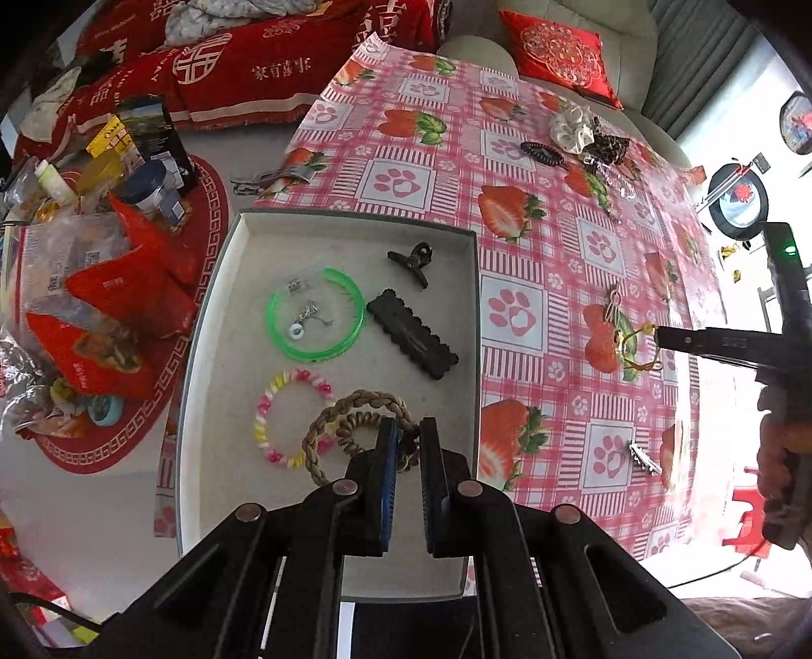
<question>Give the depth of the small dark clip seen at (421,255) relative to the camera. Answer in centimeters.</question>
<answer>25.2 centimeters</answer>
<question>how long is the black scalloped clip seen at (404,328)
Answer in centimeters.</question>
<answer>7.9 centimeters</answer>
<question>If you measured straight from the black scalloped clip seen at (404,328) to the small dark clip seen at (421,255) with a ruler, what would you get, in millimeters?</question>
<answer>63 millimeters</answer>
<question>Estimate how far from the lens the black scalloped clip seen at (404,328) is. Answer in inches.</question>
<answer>9.6 inches</answer>
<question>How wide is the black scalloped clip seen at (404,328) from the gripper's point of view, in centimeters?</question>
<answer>2.7 centimeters</answer>
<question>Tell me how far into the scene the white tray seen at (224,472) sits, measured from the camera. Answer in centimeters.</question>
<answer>19.5 centimeters</answer>
